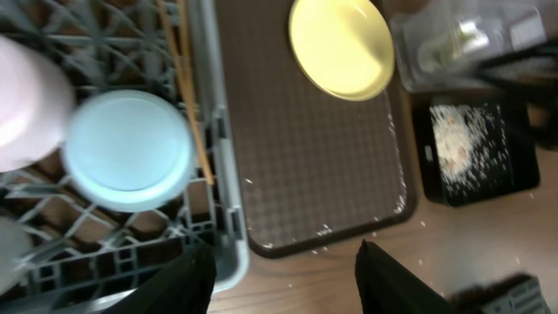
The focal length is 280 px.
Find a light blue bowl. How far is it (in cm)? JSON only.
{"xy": [129, 151], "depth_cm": 23.6}
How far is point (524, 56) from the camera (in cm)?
23.8
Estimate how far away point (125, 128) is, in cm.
23.7
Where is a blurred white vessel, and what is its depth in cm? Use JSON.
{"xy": [22, 108], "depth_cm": 21.4}
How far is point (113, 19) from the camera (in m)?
0.315
